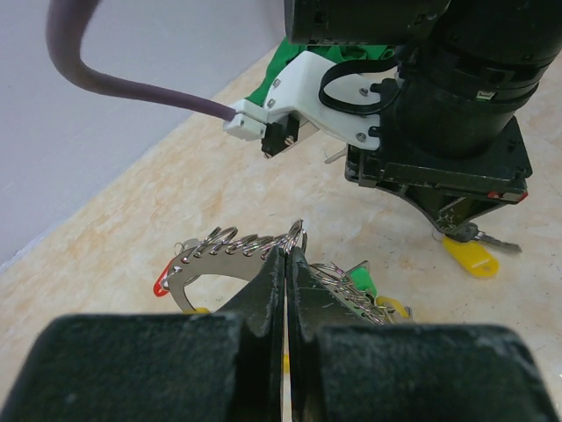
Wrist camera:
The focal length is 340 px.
Input: In the real world, how wide is the yellow tag at pixel (472, 257), in cm? Digits only.
Output: 2.1
Input: When you look at this picture and think about how far things are from the camera, which would you say is nearer, the yellow tag at pixel (472, 257) or the green cloth at pixel (336, 53)?
Output: yellow tag
Input: What's the 3D distance the green cloth at pixel (336, 53) to the yellow tag at pixel (472, 257), in cm? Digits only.
Output: 32.4
